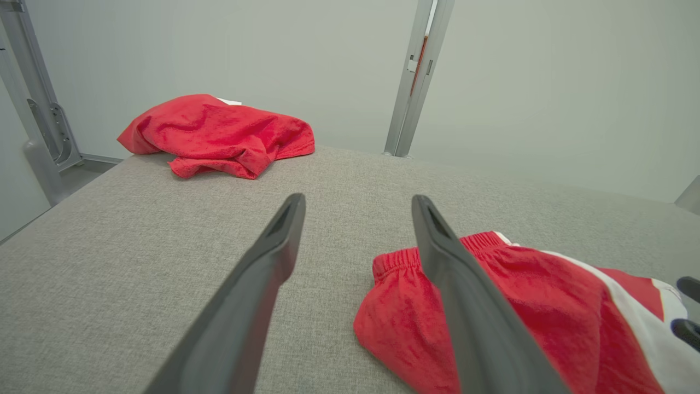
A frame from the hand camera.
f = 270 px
I need the actual distance from the spot at pixel (x=292, y=123) to the spot at pixel (x=570, y=154), not the on-screen one. Answer: roughly 81.7 cm
I need the actual distance from the spot at pixel (x=371, y=40) to the spot at pixel (x=602, y=134), not the on-screen one. Answer: roughly 69.9 cm
I need the actual distance from the spot at pixel (x=432, y=167) to the spot at pixel (x=272, y=197), not the on-screen one. Answer: roughly 26.8 cm
How far from the camera would you say the spot at pixel (x=105, y=69) is? Answer: roughly 69.2 cm
